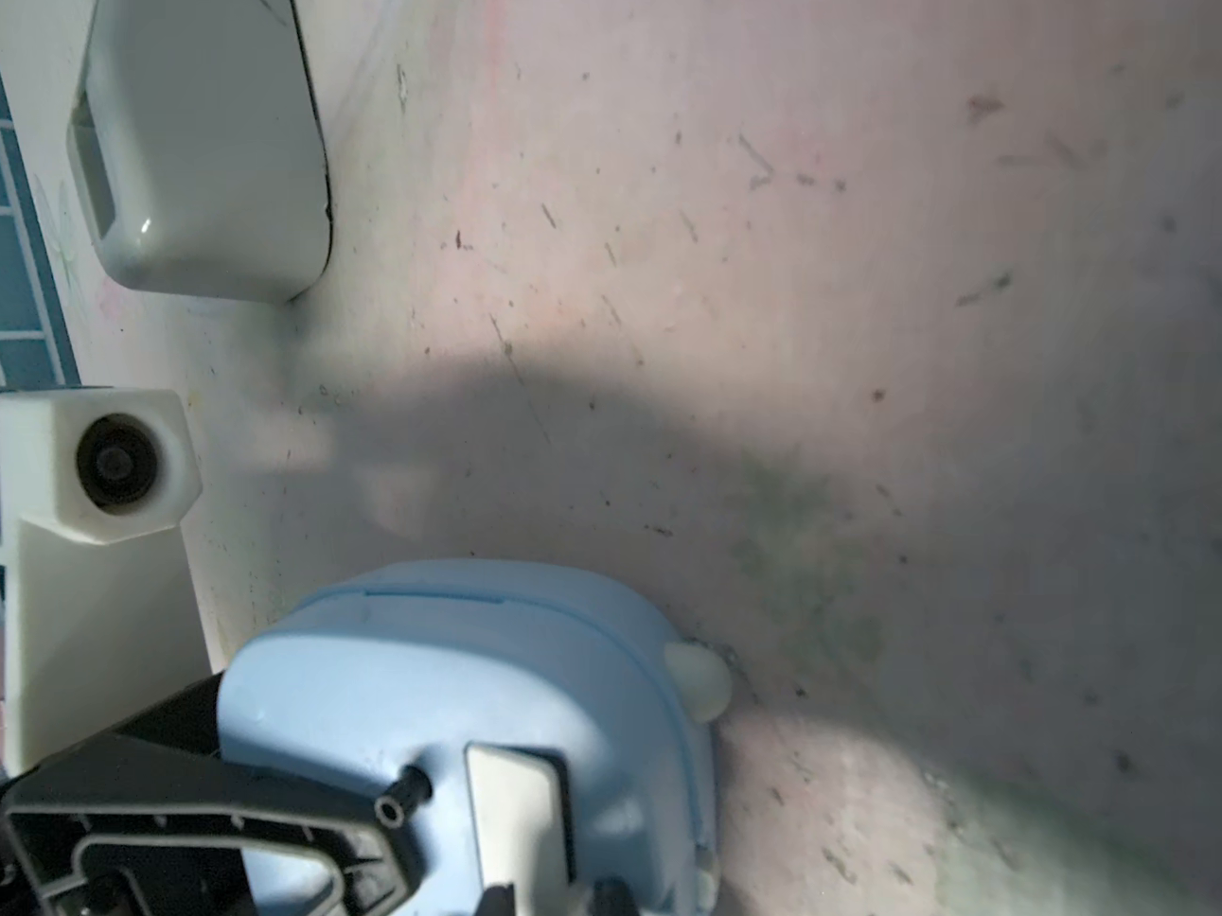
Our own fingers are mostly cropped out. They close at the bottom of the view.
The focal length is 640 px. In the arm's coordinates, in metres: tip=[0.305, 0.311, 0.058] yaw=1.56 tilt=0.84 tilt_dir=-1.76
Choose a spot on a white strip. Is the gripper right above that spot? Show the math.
White strip: pixel (521, 825)
Spot straight below the gripper: (561, 897)
Gap right in the image ≈ -0.008 m
Gap up in the image ≈ 0.008 m
Image right, in the arm's axes = (cos(yaw), sin(yaw)) = (cos(1.56), sin(1.56)) = (0.011, 1.000)
Image up, in the arm's axes = (-sin(yaw), cos(yaw)) = (-1.000, 0.011)
Move = gap right × image right + gap up × image up = -0.008 × (0.011, 1.000) + 0.008 × (-1.000, 0.011) = (-0.008, -0.008) m
New position = tip + move = (0.305, 0.311) + (-0.008, -0.008) = (0.297, 0.303) m
Length of the move = √((-0.008)² + (-0.008)²) = 0.011 m
Lined up (within 0.02 m)? 0.011 < 0.02, so yes
